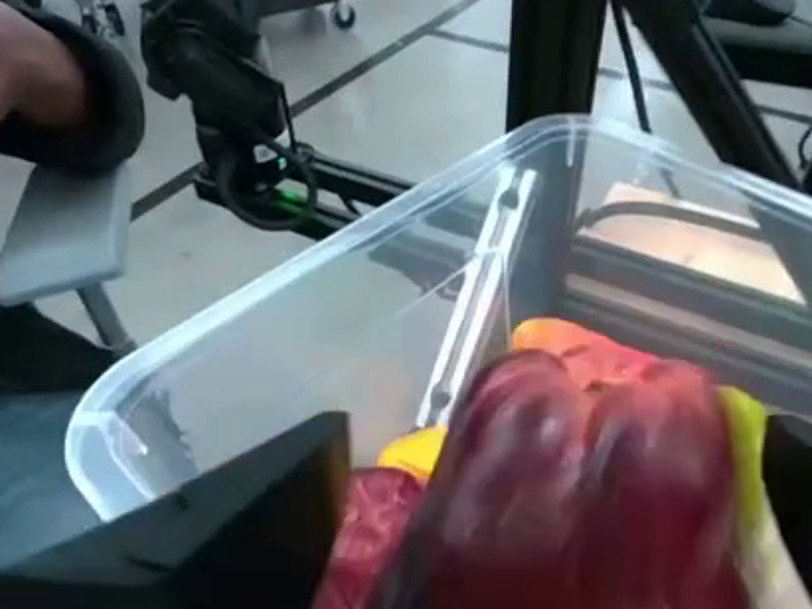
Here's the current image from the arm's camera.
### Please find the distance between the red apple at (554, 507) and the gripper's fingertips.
Approx. 1.1 centimetres.

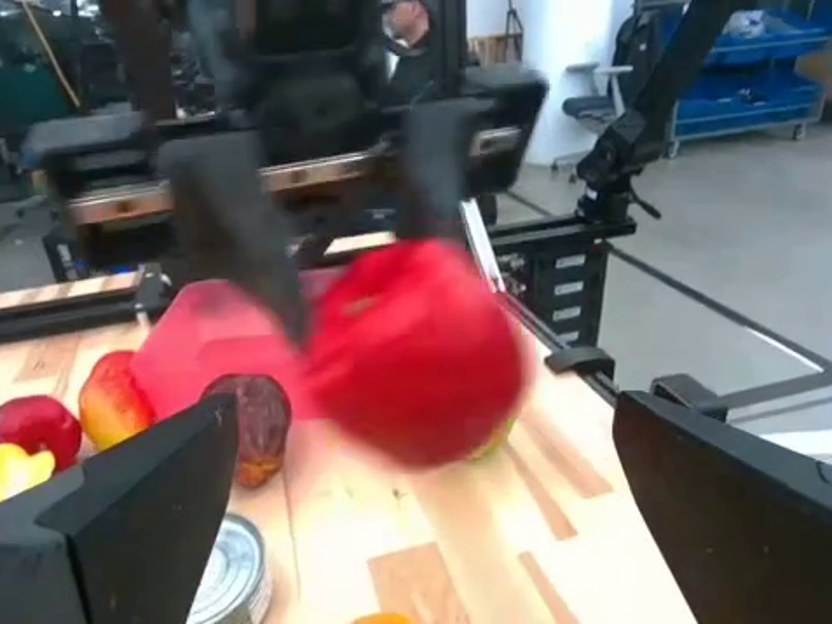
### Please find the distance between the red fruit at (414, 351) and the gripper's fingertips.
Approx. 3.0 centimetres.

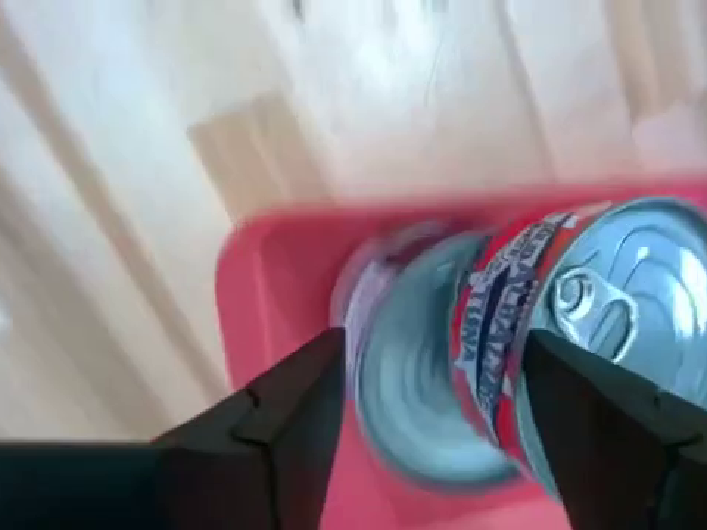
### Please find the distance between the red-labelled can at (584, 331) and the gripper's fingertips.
Approx. 4.0 centimetres.

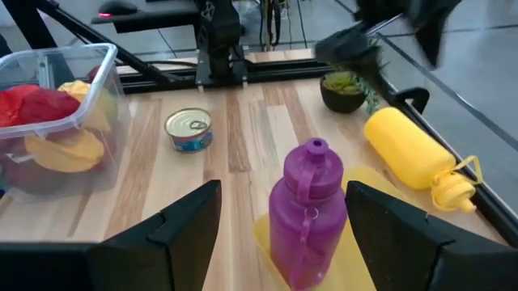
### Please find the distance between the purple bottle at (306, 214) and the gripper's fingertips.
Approx. 11.7 centimetres.

